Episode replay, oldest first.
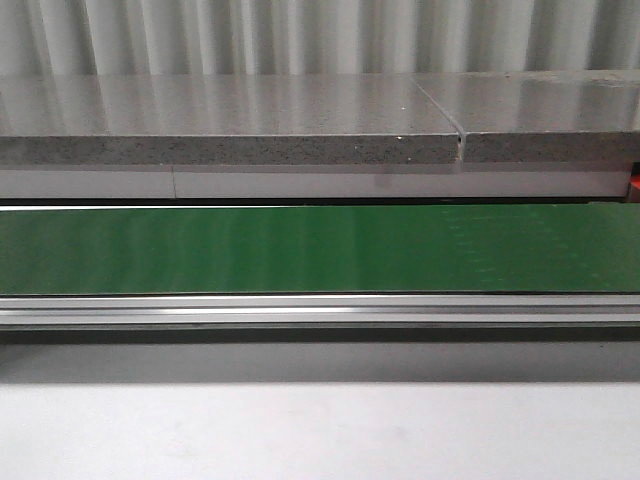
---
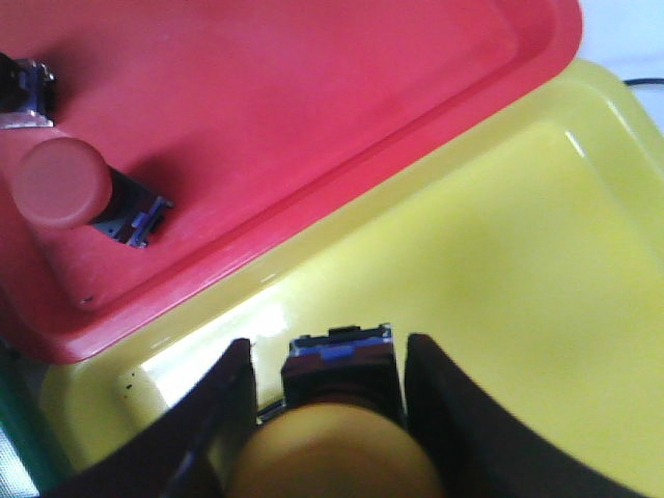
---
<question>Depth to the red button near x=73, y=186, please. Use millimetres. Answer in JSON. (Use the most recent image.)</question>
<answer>{"value_mm": 208}</answer>
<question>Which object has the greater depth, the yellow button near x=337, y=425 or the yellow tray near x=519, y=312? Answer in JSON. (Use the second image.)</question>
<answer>{"value": "yellow tray"}</answer>
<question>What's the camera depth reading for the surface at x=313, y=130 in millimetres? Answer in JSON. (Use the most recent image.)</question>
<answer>{"value_mm": 287}</answer>
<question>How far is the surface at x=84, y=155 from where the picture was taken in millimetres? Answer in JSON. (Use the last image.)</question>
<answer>{"value_mm": 211}</answer>
